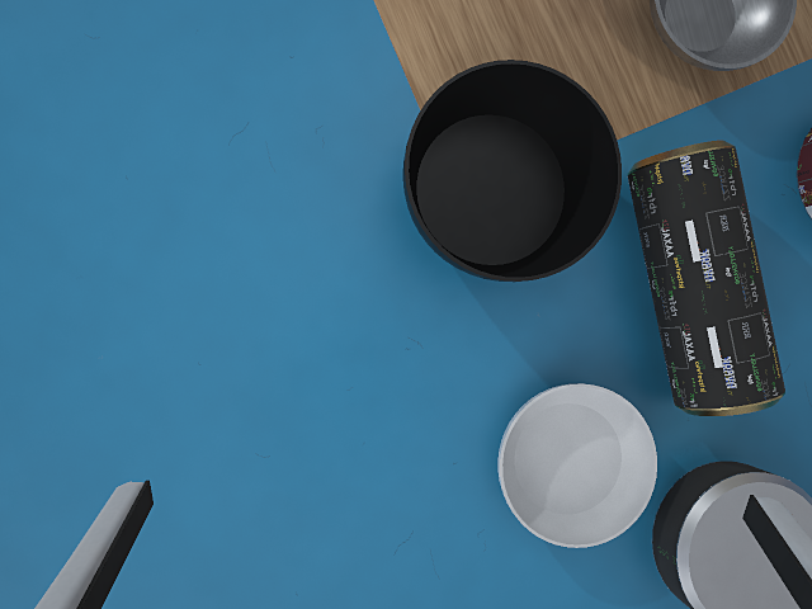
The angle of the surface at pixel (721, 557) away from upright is 90°.
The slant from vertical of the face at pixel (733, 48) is 48°.
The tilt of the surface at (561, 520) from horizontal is 33°.
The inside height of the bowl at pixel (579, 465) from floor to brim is 1.6 cm.
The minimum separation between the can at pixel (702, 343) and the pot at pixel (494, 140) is 2.0 cm.
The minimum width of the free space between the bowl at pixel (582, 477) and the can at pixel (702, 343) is 1.9 cm.
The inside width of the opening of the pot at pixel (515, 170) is 10.0 cm.
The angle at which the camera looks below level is 84°.
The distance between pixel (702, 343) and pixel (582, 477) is 9.6 cm.
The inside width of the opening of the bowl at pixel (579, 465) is 8.1 cm.
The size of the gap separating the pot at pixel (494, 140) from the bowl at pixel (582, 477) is 6.0 cm.
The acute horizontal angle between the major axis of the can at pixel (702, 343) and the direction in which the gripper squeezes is 77°.
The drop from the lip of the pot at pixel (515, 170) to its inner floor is 4.7 cm.
